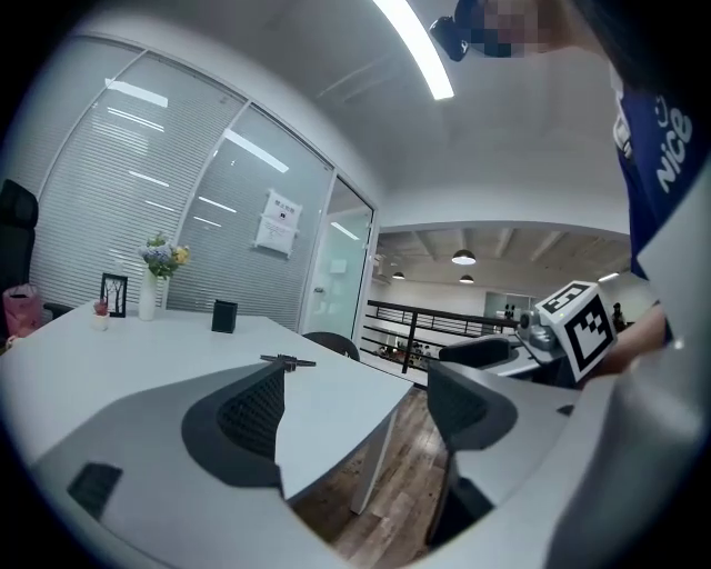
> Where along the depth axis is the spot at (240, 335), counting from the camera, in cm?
Approximately 59.8 cm.
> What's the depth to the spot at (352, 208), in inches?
Close to 81.4 in.
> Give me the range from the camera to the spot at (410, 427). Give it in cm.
It's about 109.7 cm away.
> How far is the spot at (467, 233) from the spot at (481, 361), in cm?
About 590.7 cm.
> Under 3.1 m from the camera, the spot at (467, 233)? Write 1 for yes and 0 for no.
0
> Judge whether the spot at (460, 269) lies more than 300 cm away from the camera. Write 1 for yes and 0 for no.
1
